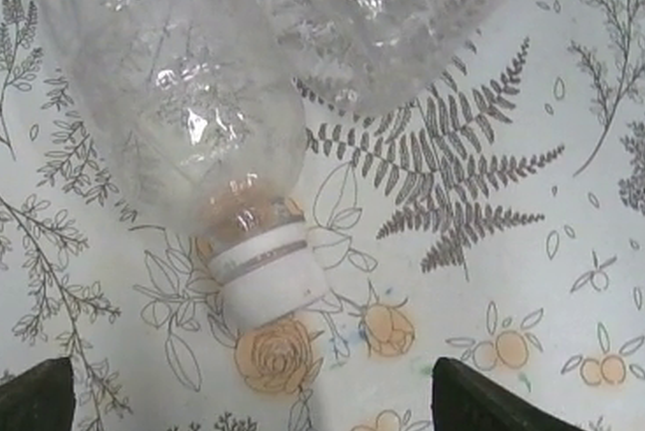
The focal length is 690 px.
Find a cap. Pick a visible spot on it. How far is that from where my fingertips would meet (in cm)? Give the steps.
Where the fingertips would meet: pixel (250, 376), depth ≈ 14.9 cm
Cap: pixel (269, 275), depth ≈ 19.2 cm
Ahead = object depth − fingertip depth = 19.2 − 14.9 = 4.3 cm
Right of the fingertips ≈ 0.5 cm
Down from the fingertips ≈ -2.2 cm
Straight-line distance = √(ahead² + right² + down²) = √(4.3² + 0.5² + (-2.2)²) = 4.9 cm
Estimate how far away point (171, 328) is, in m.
0.233
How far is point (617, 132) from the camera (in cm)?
25.4
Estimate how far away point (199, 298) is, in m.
0.235
